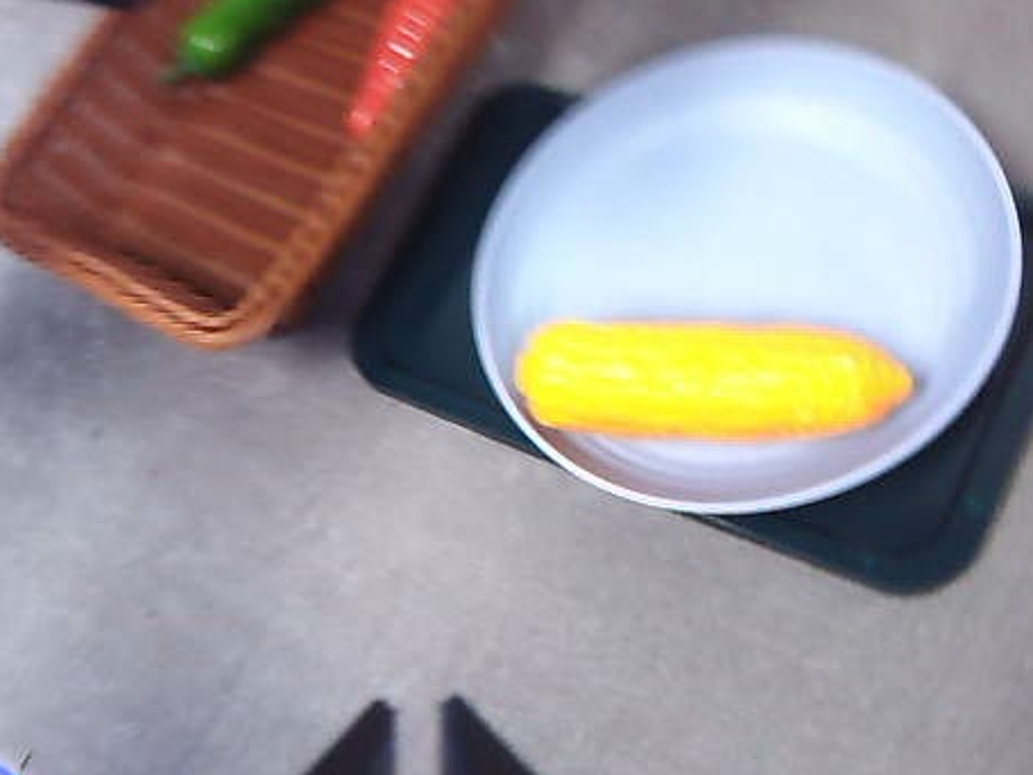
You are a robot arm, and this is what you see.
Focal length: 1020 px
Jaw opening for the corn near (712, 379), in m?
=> The corn near (712, 379) is roughly 0.042 m across.
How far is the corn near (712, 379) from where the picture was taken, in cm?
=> The z-distance from the camera to the corn near (712, 379) is 36.4 cm.
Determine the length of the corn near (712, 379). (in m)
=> Tip to tip, the corn near (712, 379) measures about 0.139 m.
